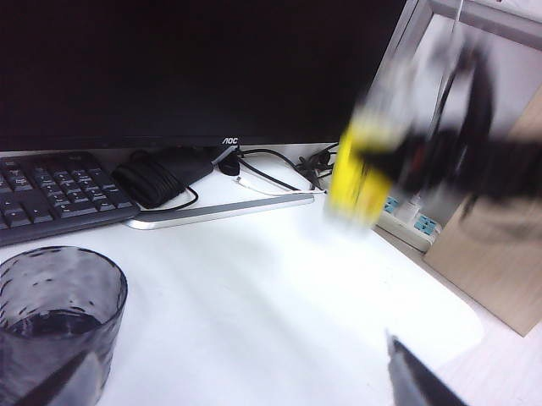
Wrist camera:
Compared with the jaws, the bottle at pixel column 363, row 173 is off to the right.
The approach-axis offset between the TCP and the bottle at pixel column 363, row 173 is 26 cm.
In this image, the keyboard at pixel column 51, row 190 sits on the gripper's left.
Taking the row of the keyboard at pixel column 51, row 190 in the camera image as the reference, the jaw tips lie below it.
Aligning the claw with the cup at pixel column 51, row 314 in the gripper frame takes 14 cm left and 10 cm down.
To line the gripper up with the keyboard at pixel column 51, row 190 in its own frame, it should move 23 cm left and 11 cm down.
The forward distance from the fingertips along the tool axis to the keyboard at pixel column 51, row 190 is 30 cm.
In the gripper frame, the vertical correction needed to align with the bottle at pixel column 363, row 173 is 7 cm down.
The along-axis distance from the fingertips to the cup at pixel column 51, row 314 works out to 12 cm.
